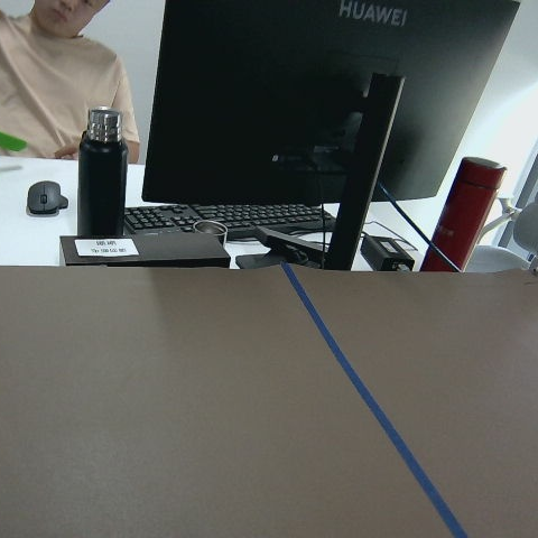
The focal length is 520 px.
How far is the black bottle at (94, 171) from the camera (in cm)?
73.0
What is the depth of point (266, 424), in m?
0.405
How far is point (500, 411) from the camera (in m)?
0.457
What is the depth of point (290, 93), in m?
0.658
